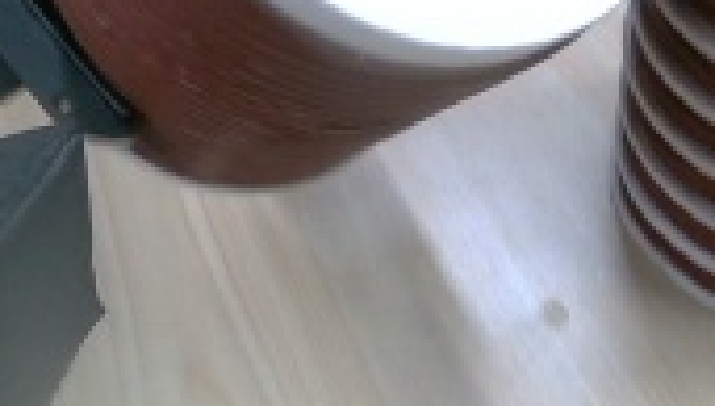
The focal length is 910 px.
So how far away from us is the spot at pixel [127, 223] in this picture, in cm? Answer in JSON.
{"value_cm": 23.9}

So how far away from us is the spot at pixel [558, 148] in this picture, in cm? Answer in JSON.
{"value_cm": 23.4}

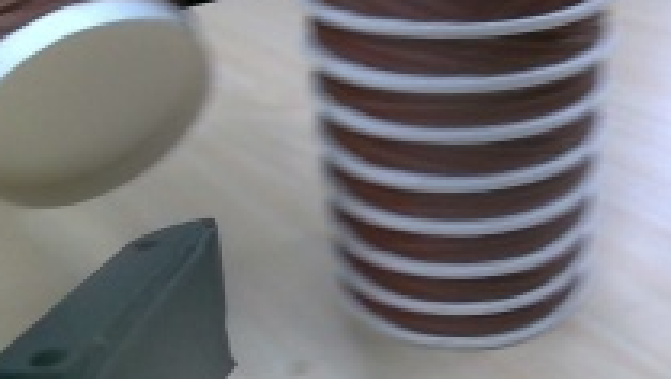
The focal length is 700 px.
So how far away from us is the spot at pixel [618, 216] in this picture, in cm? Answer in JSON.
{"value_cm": 25.8}

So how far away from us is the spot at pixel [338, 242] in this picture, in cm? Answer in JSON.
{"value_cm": 21.7}

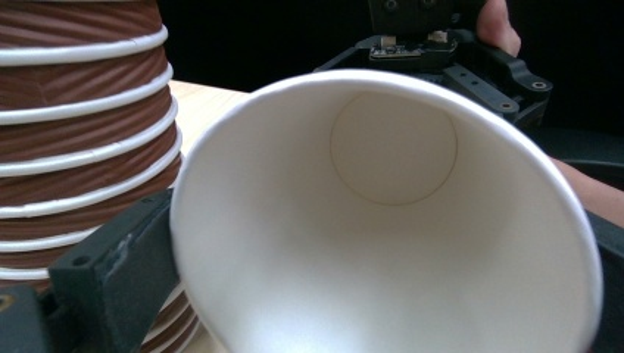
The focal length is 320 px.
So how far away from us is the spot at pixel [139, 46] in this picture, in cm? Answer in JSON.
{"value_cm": 10.3}

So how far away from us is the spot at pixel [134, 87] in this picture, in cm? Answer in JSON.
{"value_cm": 10.7}

